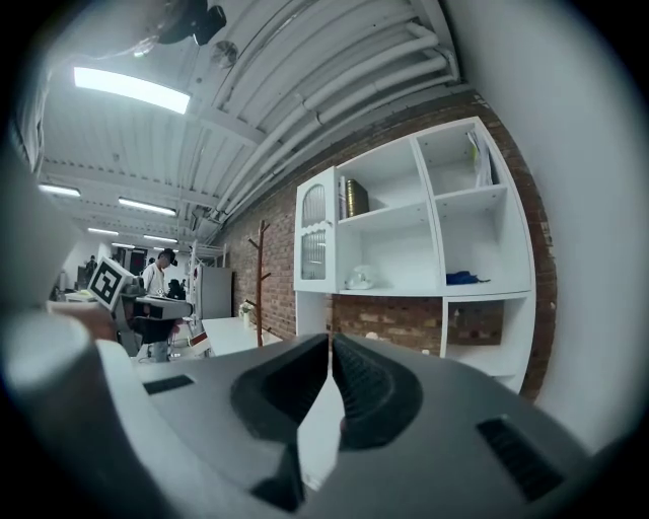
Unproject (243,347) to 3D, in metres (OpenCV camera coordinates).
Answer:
(-0.700, 0.747, 1.089)

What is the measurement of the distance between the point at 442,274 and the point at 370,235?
0.48 meters

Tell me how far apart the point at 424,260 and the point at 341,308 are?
0.60 meters

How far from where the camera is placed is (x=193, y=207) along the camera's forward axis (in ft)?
9.39

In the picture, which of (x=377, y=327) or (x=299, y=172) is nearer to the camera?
(x=377, y=327)

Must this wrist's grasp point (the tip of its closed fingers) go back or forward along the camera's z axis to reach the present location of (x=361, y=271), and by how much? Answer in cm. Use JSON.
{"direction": "forward", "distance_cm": 56.7}

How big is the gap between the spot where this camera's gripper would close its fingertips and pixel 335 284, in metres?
0.55

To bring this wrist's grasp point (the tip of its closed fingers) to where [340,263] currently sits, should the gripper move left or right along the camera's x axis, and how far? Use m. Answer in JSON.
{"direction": "right", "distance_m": 0.066}

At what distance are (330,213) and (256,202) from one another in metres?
2.02

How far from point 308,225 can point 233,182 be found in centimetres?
165.9

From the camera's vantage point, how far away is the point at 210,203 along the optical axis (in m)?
2.65

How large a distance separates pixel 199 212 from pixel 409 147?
4173 millimetres

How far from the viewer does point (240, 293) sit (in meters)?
2.20

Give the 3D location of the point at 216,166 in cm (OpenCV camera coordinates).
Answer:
(-172.1, -142.8, 186.7)

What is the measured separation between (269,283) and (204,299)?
138.3 cm

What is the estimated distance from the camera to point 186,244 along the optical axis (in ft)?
11.73

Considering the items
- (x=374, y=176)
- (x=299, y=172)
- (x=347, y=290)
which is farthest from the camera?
(x=299, y=172)

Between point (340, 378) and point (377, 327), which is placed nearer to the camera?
point (340, 378)

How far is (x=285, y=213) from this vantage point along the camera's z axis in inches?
62.65

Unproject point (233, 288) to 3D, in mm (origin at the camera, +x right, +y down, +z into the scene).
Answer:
(-1662, 534, 2455)

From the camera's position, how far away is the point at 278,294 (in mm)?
1507

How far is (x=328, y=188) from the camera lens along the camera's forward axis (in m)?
0.75

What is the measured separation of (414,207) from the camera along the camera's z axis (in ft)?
1.68

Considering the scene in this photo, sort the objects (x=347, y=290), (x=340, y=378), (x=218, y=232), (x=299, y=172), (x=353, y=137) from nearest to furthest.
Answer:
1. (x=340, y=378)
2. (x=347, y=290)
3. (x=353, y=137)
4. (x=299, y=172)
5. (x=218, y=232)

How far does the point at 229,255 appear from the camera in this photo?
2.79m

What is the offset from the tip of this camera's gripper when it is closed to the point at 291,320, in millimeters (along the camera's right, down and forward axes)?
(-319, 519, 1218)
